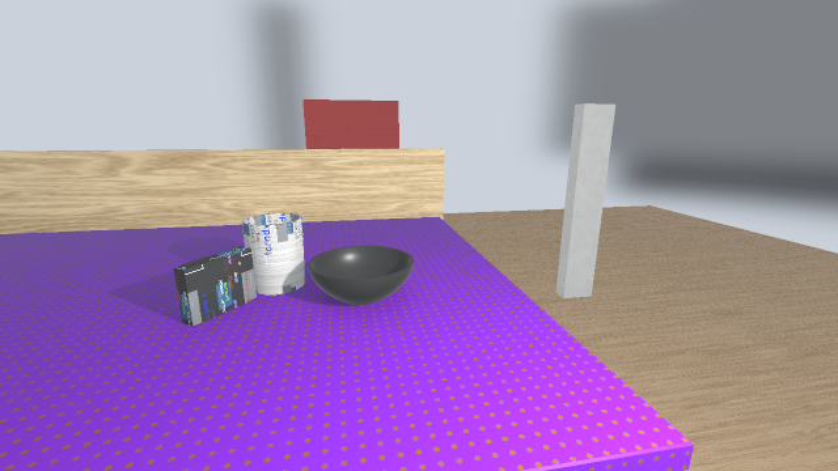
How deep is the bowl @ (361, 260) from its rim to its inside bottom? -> 2.3 in
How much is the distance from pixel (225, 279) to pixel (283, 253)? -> 3.6 in
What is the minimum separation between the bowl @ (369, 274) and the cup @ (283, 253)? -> 1.2 in
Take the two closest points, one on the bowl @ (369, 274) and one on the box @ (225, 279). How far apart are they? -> 3.3 in
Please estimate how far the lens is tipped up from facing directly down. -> 75°
